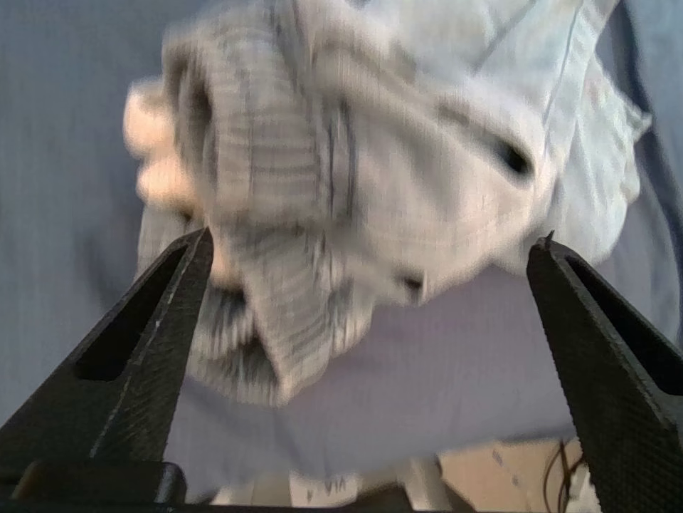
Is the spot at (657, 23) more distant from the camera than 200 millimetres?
yes
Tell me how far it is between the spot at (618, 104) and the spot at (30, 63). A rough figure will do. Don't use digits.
four hundred sixty-nine millimetres
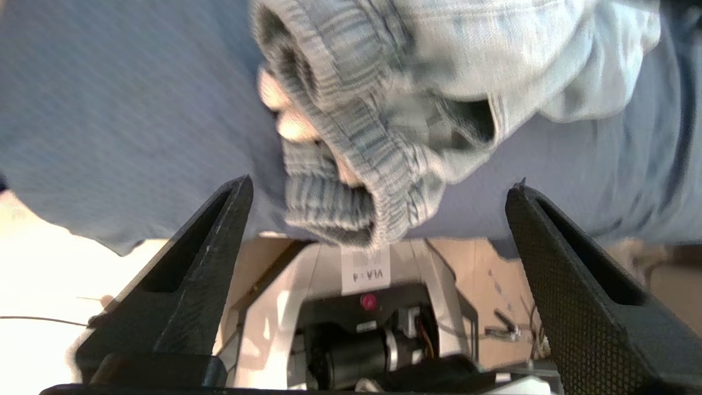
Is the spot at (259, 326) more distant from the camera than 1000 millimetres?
no
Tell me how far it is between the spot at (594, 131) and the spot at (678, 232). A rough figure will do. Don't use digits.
three hundred twenty-four millimetres
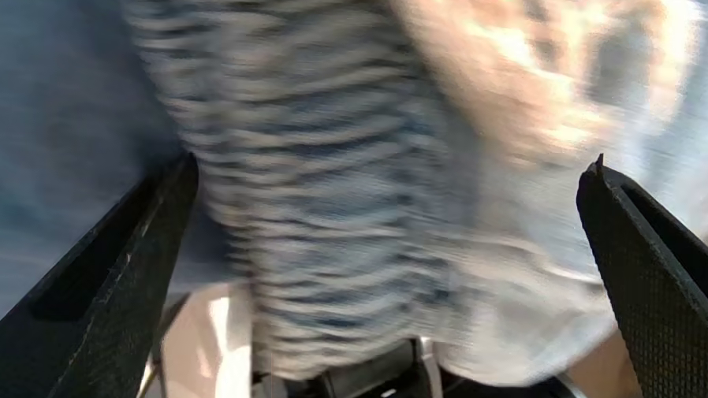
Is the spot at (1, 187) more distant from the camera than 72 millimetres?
yes
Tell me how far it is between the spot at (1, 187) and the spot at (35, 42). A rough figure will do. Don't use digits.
thirty millimetres
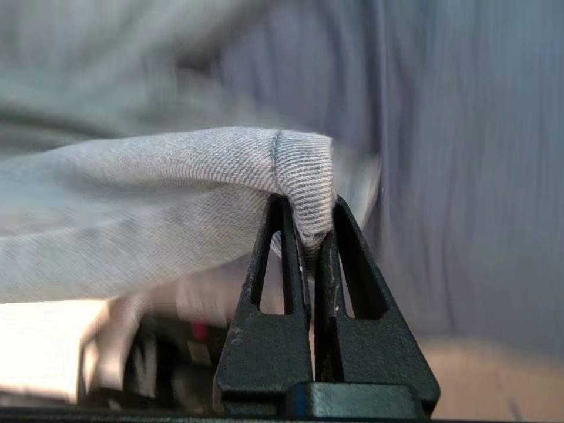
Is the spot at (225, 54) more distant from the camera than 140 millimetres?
yes
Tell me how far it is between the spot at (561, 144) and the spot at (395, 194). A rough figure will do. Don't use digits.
one hundred millimetres
